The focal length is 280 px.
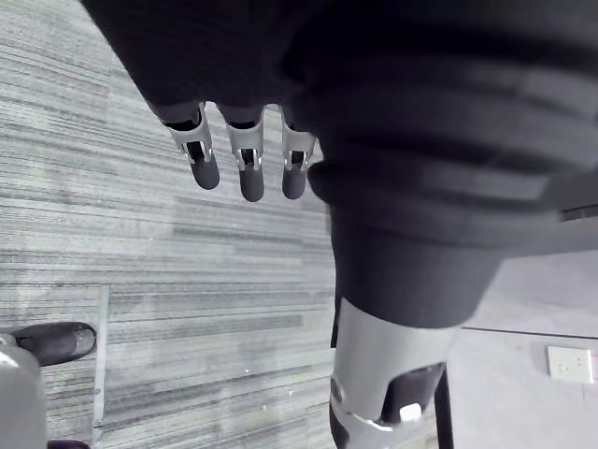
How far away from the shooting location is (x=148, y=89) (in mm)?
86

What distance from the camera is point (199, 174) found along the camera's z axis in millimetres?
171

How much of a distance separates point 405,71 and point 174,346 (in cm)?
66.6

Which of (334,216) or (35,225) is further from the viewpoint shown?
(35,225)

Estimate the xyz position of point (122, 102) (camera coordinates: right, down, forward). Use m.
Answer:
(-0.377, -0.272, 0.581)

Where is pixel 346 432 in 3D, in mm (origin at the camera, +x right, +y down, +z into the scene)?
(12, 58, 83)

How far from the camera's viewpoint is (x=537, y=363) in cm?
80.4

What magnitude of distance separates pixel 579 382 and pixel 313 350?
69.9 centimetres

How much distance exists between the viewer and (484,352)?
3.053 feet

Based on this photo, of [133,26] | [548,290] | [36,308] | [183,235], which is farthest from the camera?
[548,290]

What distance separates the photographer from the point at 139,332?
1.822 feet

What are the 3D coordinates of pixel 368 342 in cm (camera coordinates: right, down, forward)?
(1.5, 2.6, 6.7)

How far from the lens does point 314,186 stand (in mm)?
66

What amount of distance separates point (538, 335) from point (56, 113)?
1279 mm

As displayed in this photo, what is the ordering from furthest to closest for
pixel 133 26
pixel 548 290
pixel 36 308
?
pixel 548 290
pixel 36 308
pixel 133 26

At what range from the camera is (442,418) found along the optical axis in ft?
3.338

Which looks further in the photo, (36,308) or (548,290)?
(548,290)

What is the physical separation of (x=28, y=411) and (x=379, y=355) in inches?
12.26

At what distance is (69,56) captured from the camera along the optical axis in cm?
53.9

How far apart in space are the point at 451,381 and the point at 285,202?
873 millimetres

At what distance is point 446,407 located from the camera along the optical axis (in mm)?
1009

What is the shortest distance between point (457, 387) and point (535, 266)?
0.492 meters

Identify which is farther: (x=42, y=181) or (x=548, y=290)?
(x=548, y=290)
